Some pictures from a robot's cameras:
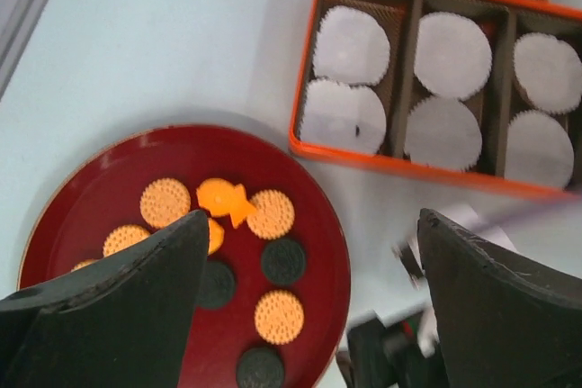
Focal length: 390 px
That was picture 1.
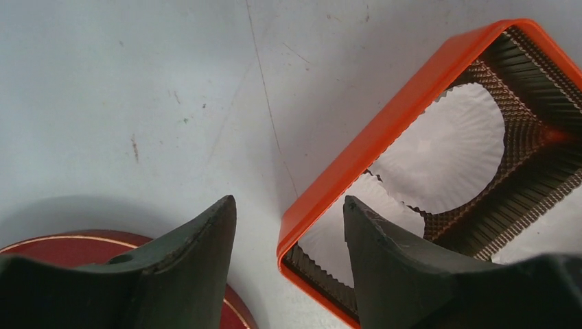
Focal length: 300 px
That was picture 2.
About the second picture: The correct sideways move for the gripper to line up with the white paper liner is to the right.
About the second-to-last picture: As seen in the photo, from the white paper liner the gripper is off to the left.
